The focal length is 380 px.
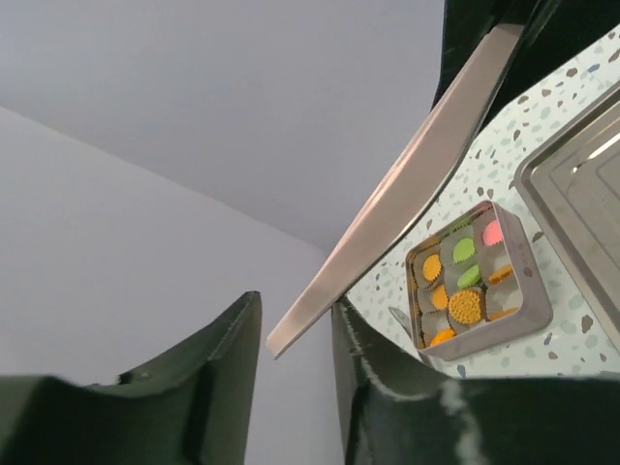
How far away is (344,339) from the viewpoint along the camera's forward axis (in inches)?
4.03

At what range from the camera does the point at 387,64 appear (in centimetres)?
65.1

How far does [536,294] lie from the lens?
0.453m

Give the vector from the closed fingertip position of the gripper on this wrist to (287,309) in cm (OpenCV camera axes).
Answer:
(-5.5, 13.7, 68.0)

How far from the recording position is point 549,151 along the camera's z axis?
539 millimetres

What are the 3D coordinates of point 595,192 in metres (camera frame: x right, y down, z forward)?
(0.346, -0.054, 0.463)

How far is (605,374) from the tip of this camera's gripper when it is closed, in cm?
40.4

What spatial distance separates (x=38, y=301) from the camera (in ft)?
1.867

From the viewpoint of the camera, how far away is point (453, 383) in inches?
1.39

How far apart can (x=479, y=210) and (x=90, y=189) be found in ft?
2.309

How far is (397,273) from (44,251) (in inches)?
24.50

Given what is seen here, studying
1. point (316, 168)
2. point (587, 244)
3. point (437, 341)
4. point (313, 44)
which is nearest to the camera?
point (587, 244)

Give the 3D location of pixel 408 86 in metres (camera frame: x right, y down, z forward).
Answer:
(0.166, -0.269, 0.678)

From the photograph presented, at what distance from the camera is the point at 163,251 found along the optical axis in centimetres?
74.0

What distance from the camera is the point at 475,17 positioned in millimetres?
140

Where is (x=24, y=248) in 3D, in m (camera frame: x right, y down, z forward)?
(-0.470, 0.021, 0.601)

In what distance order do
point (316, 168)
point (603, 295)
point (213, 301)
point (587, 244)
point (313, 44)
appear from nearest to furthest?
1. point (603, 295)
2. point (587, 244)
3. point (313, 44)
4. point (213, 301)
5. point (316, 168)

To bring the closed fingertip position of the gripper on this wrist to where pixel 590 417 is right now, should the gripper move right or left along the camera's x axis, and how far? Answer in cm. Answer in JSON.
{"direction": "right", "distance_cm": 3.1}

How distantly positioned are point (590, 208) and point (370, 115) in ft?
1.322

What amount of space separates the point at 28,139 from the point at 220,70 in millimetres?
400

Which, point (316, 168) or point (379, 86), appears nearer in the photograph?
point (379, 86)

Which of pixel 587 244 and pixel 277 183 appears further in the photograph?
pixel 277 183

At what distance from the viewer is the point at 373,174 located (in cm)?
82.8

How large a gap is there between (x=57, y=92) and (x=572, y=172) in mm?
879

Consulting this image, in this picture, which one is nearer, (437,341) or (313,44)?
(437,341)

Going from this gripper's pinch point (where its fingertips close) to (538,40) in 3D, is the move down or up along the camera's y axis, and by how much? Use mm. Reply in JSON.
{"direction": "up", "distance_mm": 94}

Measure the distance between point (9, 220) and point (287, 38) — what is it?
1.796 feet
